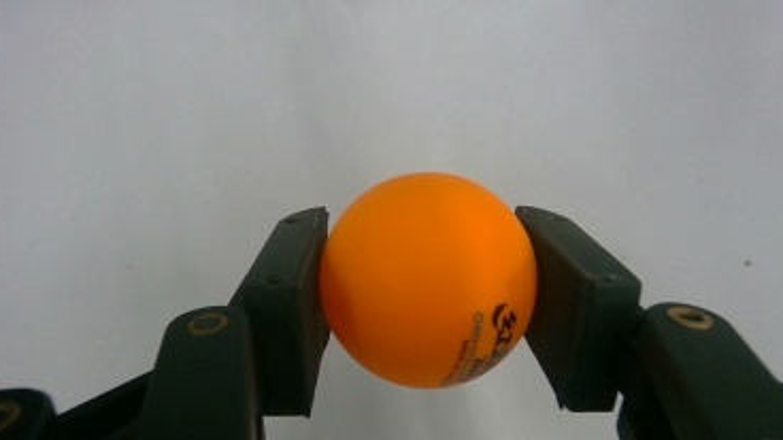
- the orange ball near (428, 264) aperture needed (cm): 4
